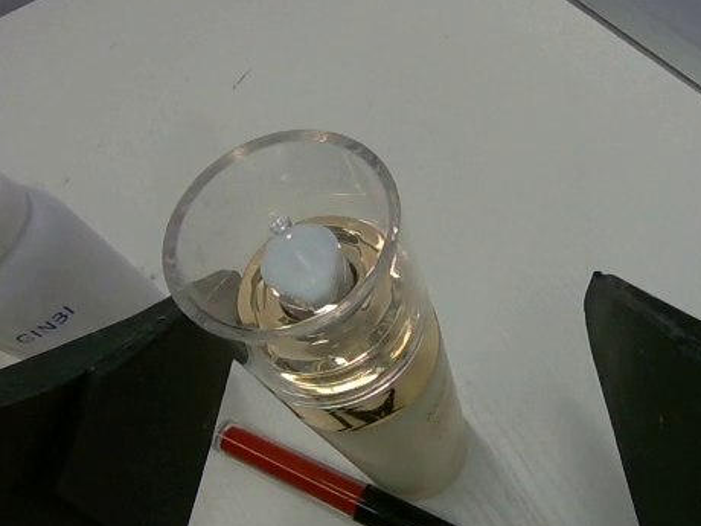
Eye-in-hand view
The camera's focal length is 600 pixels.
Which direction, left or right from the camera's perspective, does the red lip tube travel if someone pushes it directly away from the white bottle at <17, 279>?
right

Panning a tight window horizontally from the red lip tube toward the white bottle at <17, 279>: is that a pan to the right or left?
left

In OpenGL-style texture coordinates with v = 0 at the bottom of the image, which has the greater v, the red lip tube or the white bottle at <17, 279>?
the white bottle

